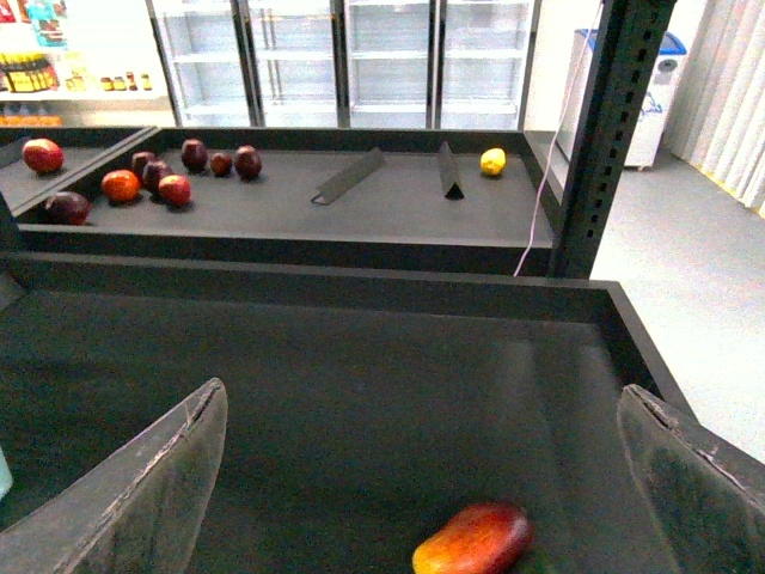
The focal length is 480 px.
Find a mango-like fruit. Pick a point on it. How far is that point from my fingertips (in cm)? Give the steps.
Where the fingertips would meet: at (420, 399), depth ≈ 10.0 cm
Mango-like fruit: at (472, 542), depth ≈ 43.8 cm
Forward = object depth − fingertip depth = 43.8 − 10.0 = 33.8 cm
Right of the fingertips ≈ 7.5 cm
Down from the fingertips ≈ 20.9 cm
Straight-line distance = √(forward² + right² + down²) = √(33.8² + 7.5² + 20.9²) = 40.4 cm
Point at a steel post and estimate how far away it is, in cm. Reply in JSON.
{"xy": [610, 133], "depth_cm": 65.3}
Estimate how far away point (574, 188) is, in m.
0.74
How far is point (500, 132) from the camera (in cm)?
149.9
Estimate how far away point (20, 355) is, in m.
0.72
